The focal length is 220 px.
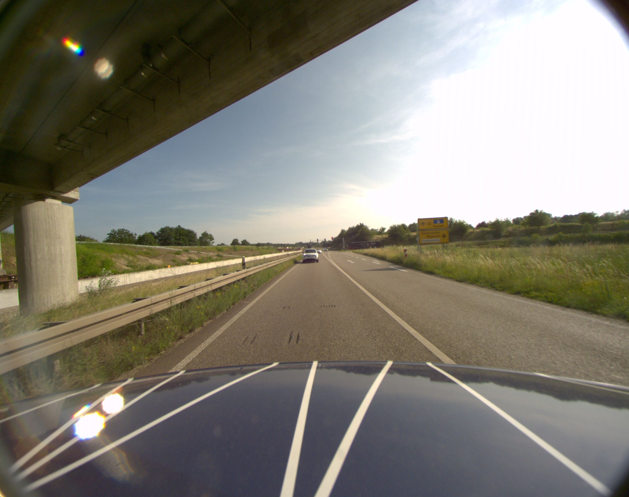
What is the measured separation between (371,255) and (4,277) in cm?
4728

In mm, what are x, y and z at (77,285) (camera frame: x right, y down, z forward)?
(-12145, 1770, 11271)

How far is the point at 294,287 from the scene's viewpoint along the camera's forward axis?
9535 mm

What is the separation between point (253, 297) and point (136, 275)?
4311 cm

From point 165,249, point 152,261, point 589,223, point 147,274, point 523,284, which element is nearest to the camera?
point 523,284

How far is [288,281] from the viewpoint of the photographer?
1150 centimetres

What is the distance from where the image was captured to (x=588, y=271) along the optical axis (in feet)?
25.7

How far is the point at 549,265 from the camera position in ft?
28.6

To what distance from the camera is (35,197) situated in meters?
10.1

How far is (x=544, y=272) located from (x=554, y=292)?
3.36 m

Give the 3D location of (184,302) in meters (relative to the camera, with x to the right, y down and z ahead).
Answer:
(-2.91, 1.15, 4.89)

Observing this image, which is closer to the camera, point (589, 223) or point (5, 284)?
point (5, 284)

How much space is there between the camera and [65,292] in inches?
414

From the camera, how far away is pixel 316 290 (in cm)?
881

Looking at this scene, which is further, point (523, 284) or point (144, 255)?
point (144, 255)

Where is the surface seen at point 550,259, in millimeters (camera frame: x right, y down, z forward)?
(11499, 412, 10812)

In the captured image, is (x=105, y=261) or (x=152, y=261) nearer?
(x=105, y=261)

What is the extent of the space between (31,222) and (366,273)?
52.3 ft

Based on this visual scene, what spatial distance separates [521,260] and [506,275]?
308cm

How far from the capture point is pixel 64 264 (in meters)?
10.5

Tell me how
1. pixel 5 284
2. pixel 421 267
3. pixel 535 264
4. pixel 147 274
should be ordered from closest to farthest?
pixel 535 264 → pixel 421 267 → pixel 5 284 → pixel 147 274

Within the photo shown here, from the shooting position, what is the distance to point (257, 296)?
8.03 metres

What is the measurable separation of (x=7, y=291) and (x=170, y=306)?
3448 centimetres
